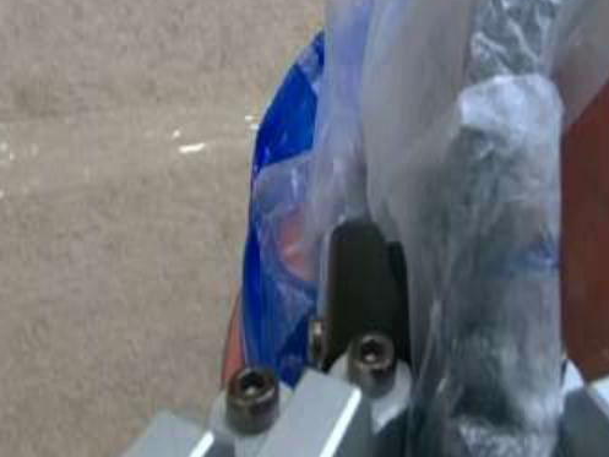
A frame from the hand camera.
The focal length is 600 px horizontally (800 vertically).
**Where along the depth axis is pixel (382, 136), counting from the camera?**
Maybe 115 millimetres.

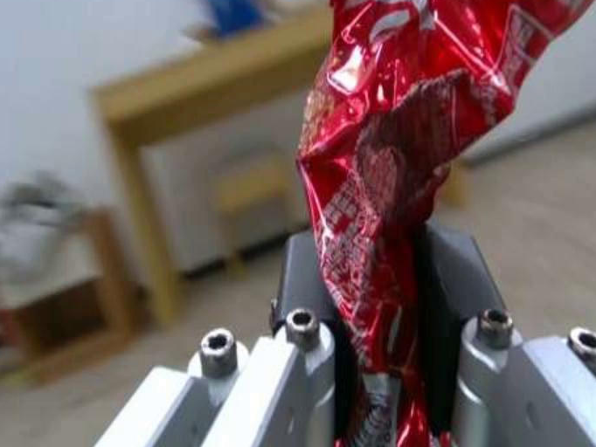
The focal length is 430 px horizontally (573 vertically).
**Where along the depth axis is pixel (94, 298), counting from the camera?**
Maybe 1849 millimetres.

